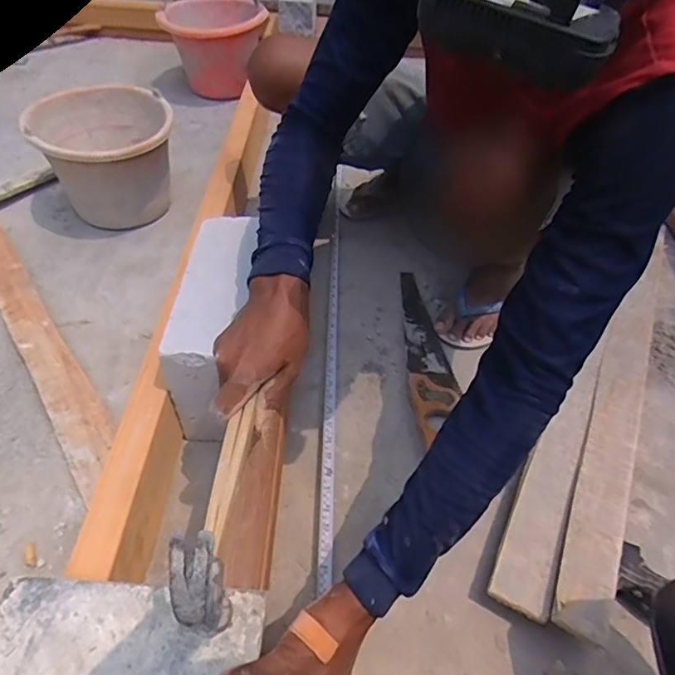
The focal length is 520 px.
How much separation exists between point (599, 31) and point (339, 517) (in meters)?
0.60

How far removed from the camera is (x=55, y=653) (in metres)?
0.46

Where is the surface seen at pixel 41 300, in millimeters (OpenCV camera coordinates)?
(-514, -64, 912)

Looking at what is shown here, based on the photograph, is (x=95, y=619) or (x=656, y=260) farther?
(x=656, y=260)

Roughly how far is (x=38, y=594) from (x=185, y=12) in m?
1.55

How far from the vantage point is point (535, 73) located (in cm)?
28.6

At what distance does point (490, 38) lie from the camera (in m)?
0.28

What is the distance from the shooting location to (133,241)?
1038 mm

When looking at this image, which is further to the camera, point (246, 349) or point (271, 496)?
point (271, 496)

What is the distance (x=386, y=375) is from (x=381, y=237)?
1.175 feet

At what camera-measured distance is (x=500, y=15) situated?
0.887 ft

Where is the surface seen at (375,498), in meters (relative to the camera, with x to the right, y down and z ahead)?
(0.052, 0.217, 0.703)

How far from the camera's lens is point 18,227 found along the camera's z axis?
105.5 cm

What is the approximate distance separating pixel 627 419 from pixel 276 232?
0.58 metres

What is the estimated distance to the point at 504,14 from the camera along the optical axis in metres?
0.27

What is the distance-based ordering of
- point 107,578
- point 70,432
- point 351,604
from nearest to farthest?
point 351,604
point 107,578
point 70,432

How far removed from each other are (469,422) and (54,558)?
1.735 ft

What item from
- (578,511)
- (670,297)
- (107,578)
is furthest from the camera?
(670,297)

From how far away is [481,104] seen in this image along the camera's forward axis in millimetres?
540

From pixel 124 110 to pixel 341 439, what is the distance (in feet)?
2.81

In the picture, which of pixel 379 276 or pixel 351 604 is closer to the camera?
pixel 351 604

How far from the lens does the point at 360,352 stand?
883mm

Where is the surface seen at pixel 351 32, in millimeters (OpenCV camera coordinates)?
(16, -335, 564)
